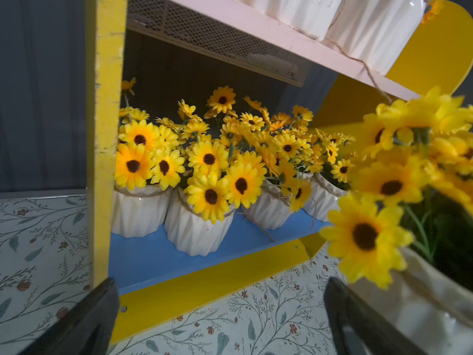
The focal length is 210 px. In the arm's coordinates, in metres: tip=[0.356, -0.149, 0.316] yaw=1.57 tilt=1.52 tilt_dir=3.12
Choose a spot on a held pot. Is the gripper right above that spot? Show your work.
Held pot: at (440, 305)
Where the gripper would land: below the picture
Error right in the picture ~ 0.114 m
Error up in the picture ~ 0.003 m
Picture right, in the arm's axes = (cos(yaw), sin(yaw)) = (cos(1.57), sin(1.57)) = (0.001, 1.000)
Picture up, in the arm's axes = (-sin(yaw), cos(yaw)) = (-1.000, 0.001)
Move = error right * picture right + error up * picture up = 0.114 * (0.001, 1.000) + 0.003 * (-1.000, 0.001) = (-0.003, 0.114) m
Goal = tip + move = (0.356, -0.149) + (-0.003, 0.114) = (0.353, -0.035) m
Length of the move = sqrt((-0.003)**2 + 0.114**2) = 0.114 m
Lined up (within 0.02 m)? 0.114 >= 0.02, so no
